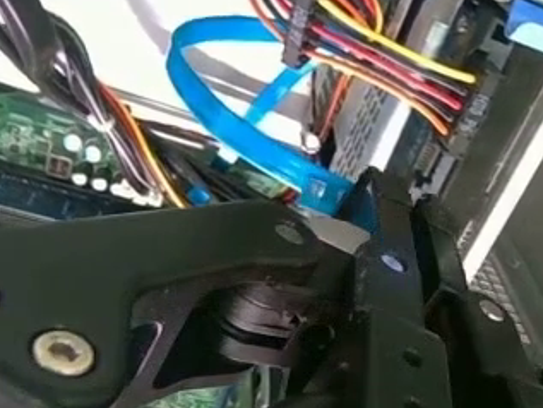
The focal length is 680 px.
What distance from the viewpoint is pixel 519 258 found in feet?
0.954

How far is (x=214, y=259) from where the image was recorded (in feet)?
0.318

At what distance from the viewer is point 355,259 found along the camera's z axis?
0.117 metres

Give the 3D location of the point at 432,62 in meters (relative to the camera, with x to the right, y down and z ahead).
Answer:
(0.041, -0.036, 0.172)

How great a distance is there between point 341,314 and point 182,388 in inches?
1.07

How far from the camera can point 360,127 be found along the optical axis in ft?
0.742

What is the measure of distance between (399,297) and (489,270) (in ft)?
0.669

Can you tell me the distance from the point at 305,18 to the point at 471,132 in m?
0.051

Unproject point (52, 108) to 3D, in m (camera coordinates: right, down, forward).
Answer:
(-0.099, -0.043, 0.329)

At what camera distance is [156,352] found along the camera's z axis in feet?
0.317

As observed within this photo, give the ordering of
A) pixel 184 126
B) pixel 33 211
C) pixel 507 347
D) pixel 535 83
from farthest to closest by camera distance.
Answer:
pixel 184 126
pixel 33 211
pixel 535 83
pixel 507 347

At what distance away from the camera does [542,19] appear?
0.537 ft

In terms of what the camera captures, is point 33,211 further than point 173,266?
Yes

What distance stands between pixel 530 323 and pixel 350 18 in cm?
14.8

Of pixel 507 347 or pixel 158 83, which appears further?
pixel 158 83

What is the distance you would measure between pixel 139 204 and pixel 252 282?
24.4 centimetres

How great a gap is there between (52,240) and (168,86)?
26.2cm

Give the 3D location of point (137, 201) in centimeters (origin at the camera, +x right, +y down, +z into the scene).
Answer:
(-6.2, -0.1, 32.9)

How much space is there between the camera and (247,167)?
29.9 centimetres

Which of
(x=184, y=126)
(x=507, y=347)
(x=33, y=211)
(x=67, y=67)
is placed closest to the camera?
(x=507, y=347)

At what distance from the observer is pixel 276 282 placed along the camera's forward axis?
0.360 feet

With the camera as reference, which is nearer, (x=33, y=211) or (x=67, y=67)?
(x=67, y=67)

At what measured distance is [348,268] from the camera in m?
0.118
